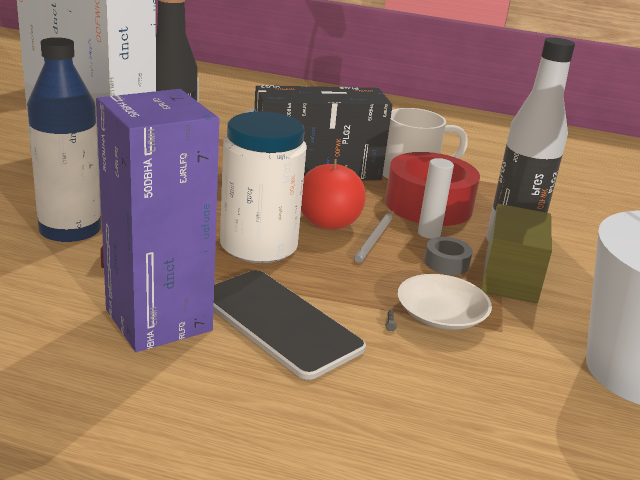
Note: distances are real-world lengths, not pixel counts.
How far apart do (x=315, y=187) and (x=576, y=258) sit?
30.5 centimetres

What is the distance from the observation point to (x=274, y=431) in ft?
1.962

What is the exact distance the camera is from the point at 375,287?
0.791 meters

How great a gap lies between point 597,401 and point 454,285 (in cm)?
18.0

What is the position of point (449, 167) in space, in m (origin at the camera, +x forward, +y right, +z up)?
(0.852, 0.140, 0.078)

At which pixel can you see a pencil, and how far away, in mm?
(373, 237), 863 mm

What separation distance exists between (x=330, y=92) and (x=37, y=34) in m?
0.348

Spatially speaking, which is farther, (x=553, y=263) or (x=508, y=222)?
(x=553, y=263)

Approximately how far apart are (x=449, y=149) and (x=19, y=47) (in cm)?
77.9

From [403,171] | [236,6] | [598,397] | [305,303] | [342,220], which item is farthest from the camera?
[236,6]

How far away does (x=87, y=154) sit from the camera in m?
0.783

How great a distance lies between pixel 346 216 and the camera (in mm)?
858

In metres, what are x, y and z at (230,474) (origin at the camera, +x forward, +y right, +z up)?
(0.556, -0.063, -0.165)

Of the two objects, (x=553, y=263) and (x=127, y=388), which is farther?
(x=553, y=263)

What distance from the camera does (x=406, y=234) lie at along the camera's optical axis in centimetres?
89.7

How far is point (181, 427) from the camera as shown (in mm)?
593

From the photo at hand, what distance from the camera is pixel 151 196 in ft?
1.982

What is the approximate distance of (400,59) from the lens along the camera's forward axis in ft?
4.291
